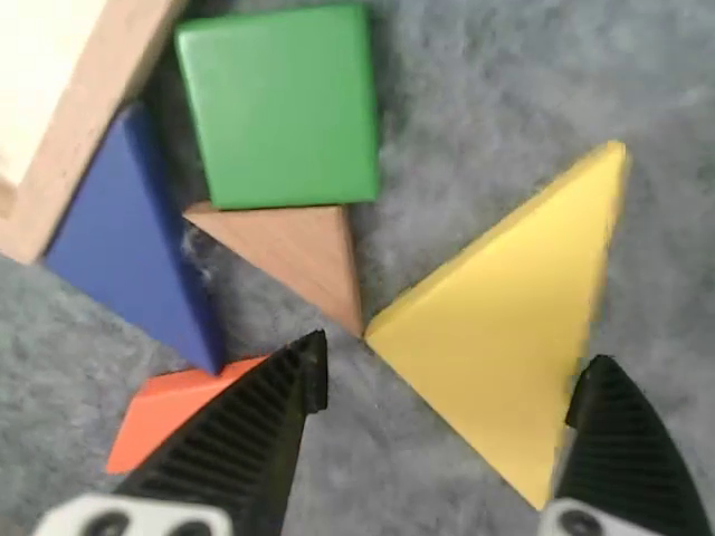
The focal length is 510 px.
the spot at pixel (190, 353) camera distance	131 mm.
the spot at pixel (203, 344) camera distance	129 mm.
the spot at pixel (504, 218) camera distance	118 mm.
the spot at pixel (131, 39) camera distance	93 mm.
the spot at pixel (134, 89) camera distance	104 mm.
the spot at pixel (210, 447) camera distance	88 mm.
